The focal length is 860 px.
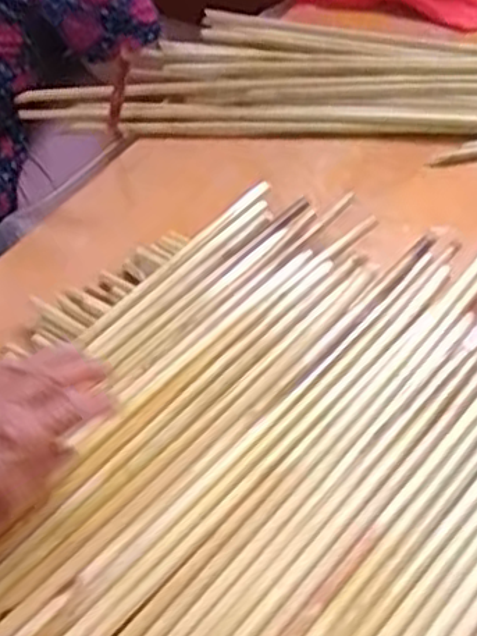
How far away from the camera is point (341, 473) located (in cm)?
49.7

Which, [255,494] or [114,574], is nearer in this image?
[114,574]

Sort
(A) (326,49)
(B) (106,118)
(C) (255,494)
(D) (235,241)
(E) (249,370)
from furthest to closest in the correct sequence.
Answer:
(A) (326,49) > (B) (106,118) > (D) (235,241) > (E) (249,370) > (C) (255,494)

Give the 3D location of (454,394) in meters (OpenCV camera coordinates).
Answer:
(0.136, 0.050, 0.551)

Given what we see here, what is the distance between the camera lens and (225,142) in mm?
784

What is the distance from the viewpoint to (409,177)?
765 millimetres

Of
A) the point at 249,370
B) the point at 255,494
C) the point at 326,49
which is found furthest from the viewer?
the point at 326,49

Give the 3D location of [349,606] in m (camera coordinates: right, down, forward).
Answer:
(0.057, 0.148, 0.429)

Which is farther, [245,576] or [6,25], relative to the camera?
[6,25]

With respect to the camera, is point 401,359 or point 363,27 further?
point 363,27

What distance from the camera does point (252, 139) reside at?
78.9cm

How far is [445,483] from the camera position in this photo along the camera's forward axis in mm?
497

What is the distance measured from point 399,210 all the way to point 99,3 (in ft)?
1.359

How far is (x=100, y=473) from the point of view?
479 millimetres

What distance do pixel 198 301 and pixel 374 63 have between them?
37.9 cm

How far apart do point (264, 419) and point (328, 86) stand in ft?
1.351

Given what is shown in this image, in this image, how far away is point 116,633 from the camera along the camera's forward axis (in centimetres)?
40.6

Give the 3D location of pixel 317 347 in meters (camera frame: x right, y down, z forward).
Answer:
(0.052, 0.020, 0.572)

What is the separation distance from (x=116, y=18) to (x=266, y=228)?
38.9 cm

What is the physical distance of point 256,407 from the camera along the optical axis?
0.530m

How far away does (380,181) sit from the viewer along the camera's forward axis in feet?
2.506

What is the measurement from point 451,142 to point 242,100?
189mm

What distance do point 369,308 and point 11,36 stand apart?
1.570ft
